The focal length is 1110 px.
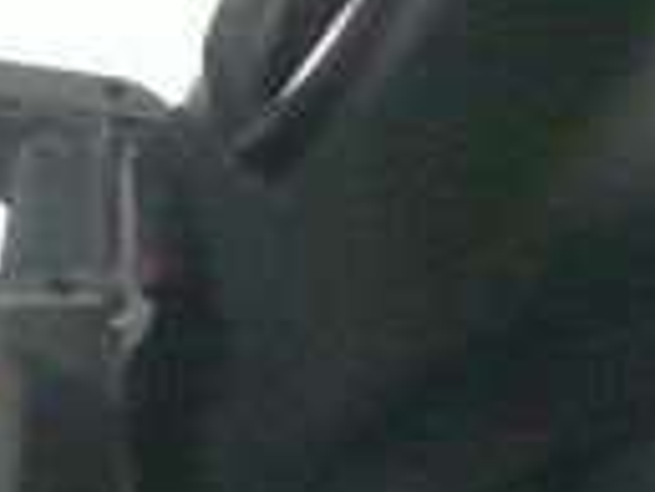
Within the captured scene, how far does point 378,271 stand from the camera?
0.072 m

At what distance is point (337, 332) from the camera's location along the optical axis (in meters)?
0.074

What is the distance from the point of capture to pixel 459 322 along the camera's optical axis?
6.5cm

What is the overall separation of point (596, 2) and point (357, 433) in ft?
0.094

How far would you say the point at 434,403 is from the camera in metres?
0.067

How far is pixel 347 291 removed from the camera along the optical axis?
0.074m

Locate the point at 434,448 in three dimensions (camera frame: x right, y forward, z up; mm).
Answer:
(6, 68, -12)

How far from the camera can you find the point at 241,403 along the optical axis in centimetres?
8.1

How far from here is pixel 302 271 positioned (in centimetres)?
7.9

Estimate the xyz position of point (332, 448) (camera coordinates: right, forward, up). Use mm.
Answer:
(0, 72, -13)

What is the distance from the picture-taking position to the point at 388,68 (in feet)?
0.238

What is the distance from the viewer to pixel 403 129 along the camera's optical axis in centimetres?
7.1

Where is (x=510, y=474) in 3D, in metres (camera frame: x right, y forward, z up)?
(0.010, 0.068, -0.013)
